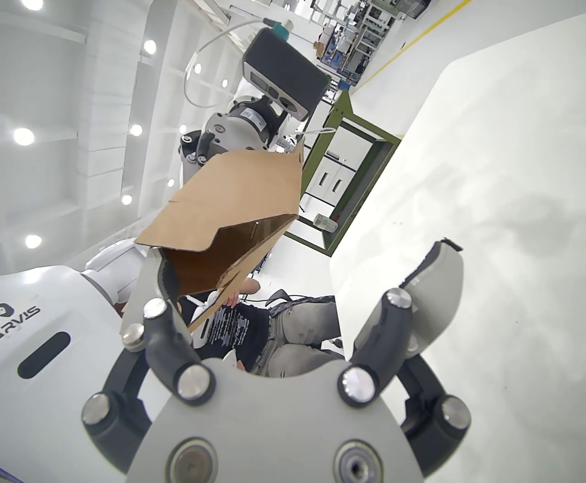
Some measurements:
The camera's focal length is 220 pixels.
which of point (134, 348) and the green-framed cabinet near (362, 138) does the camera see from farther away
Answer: The green-framed cabinet near (362, 138)
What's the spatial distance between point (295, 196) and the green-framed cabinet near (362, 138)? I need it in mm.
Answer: 1408 mm
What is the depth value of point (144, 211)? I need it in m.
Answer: 5.200 m
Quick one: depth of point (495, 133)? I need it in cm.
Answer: 26.7 cm
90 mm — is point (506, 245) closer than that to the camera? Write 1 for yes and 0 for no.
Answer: 0
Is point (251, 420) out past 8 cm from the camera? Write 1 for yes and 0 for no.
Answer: 0
